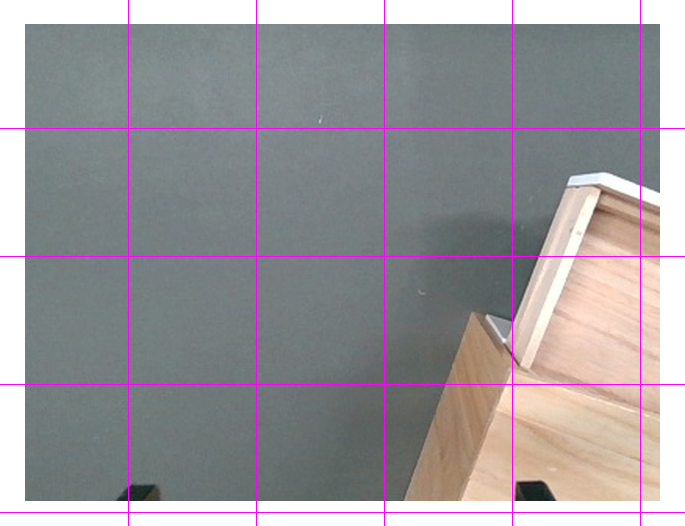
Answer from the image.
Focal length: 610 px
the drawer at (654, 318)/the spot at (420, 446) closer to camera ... The drawer at (654, 318)
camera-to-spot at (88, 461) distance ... 697 mm
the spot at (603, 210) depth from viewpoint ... 495 mm
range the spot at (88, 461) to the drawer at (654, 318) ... 618 mm
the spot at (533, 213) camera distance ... 620 mm
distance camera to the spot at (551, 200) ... 616 mm
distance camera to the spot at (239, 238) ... 648 mm
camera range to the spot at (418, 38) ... 605 mm
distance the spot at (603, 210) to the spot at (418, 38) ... 252 mm
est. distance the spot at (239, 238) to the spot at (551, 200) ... 326 mm
